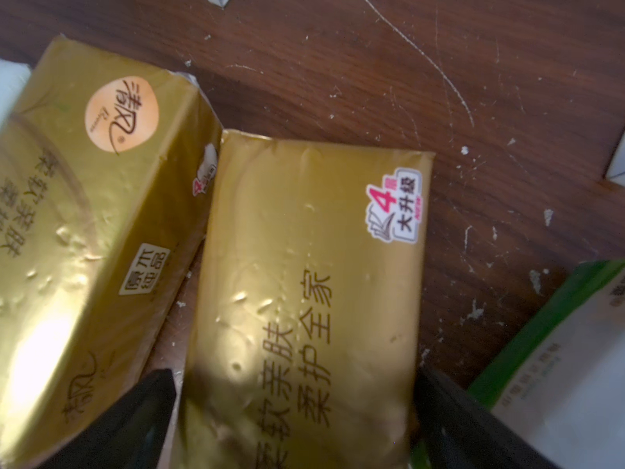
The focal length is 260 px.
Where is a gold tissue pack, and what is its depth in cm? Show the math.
Location: (306, 264)
Edge pixels: (198, 299), (419, 317)
Apparent size = sqrt((419 - 198)^2 + (317 - 299)^2) = 222 px
Actual size ≈ 7.4 cm
Depth = focal length * actual size / apparent size = 260 * 7.4 / 222 = 8.7 cm
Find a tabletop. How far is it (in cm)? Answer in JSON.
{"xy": [505, 101], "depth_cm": 17.1}
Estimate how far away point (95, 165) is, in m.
0.11
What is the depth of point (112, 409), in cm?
7.0
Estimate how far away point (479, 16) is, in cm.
18.5
